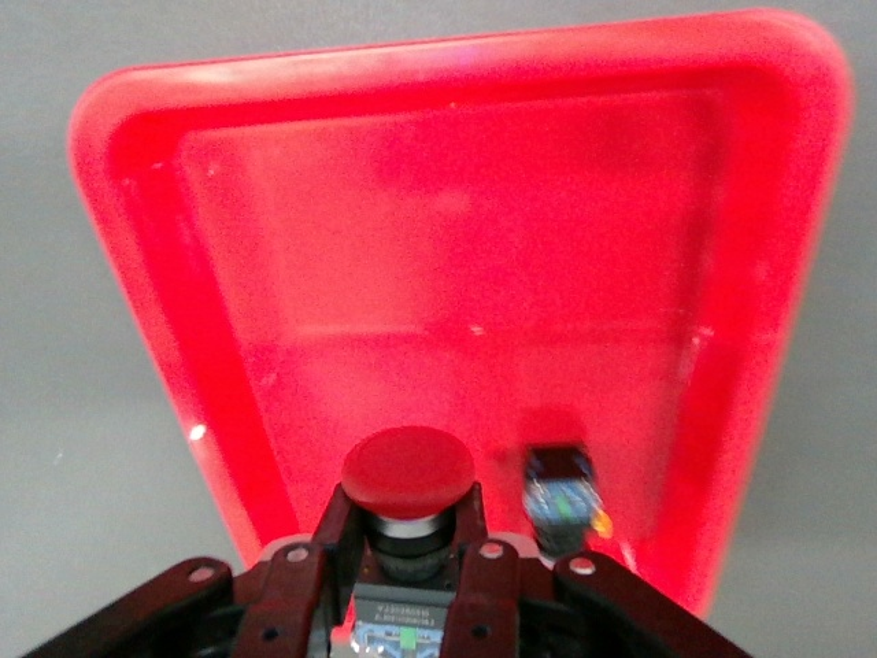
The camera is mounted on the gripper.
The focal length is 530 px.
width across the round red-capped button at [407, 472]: 3.8 cm.
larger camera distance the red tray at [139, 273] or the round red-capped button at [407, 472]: The red tray.
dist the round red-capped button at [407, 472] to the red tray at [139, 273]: 14.7 cm.
